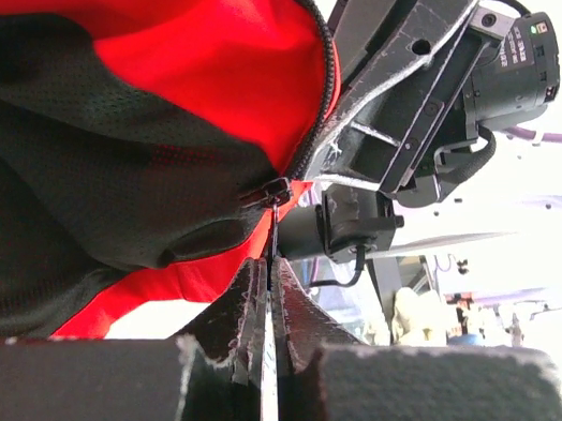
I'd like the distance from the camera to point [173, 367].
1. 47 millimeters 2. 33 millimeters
2.
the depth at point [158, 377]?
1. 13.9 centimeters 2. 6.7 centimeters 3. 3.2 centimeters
3.
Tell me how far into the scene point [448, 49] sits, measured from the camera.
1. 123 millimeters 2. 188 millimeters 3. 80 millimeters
2.
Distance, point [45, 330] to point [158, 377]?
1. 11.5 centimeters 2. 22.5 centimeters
2.
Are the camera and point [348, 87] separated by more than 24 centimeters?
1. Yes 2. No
2.
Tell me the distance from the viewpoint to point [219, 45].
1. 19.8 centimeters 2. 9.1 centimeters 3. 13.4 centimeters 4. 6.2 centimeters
3.
